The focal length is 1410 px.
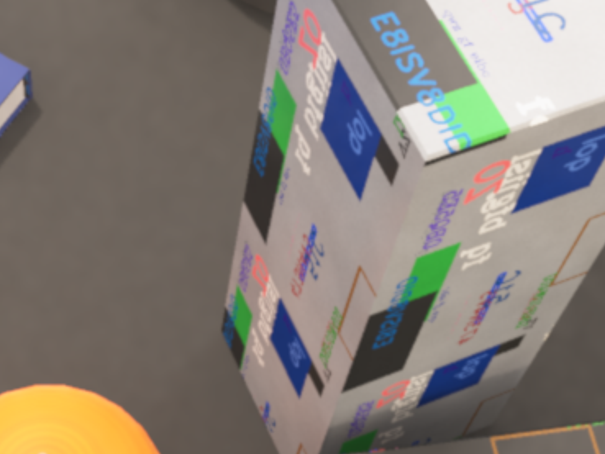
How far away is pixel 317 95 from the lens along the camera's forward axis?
1.063 feet

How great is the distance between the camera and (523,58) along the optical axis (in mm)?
296

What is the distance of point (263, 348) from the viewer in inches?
17.14

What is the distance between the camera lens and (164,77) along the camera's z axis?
1.732ft

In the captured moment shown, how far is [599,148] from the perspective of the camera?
314 millimetres

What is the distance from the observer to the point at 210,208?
50.2cm
